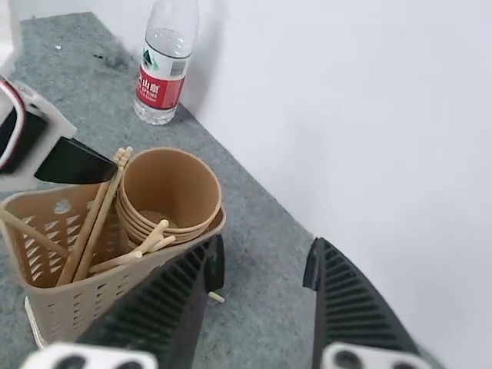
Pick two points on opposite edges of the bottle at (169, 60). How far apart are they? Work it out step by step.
Actual size: about 6.0 cm
Edges: (142, 53), (188, 66)
Size in the image = sqrt((188 - 142)^2 + (66 - 53)^2) = 48 px
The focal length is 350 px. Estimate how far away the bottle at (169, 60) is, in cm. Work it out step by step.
Depth = focal length * actual size / size in the image = 350 * 6.0 / 48 = 43.8 cm
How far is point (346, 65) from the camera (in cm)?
39.3
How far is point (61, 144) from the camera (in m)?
0.197
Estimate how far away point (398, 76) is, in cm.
36.6
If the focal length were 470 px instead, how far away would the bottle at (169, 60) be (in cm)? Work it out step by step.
Depth = focal length * actual size / size in the image = 470 * 6.0 / 48 = 58.8 cm
